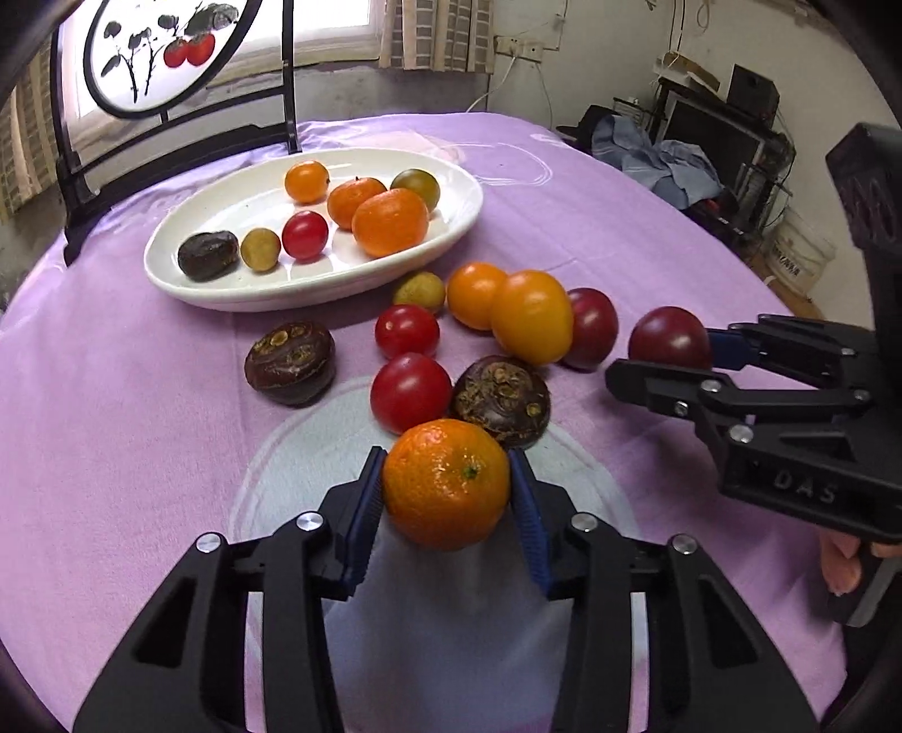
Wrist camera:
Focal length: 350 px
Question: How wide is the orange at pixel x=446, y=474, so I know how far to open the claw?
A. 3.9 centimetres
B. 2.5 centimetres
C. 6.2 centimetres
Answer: A

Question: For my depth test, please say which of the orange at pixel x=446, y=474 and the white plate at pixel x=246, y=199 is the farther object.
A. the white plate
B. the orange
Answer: A

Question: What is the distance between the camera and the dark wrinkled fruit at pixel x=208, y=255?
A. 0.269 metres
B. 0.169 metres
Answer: B

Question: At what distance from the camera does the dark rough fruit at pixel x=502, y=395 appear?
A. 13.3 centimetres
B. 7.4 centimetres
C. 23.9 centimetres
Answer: A

